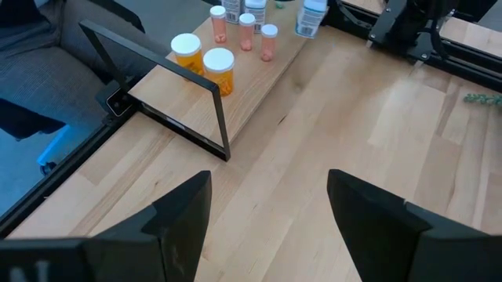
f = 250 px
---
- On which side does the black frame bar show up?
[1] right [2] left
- [2]
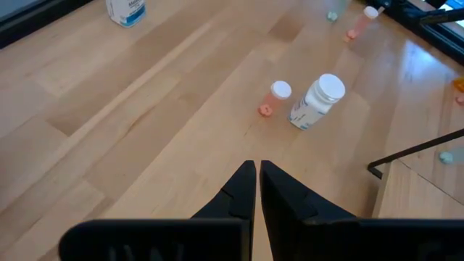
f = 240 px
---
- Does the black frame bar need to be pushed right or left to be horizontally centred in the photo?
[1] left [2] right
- [1]
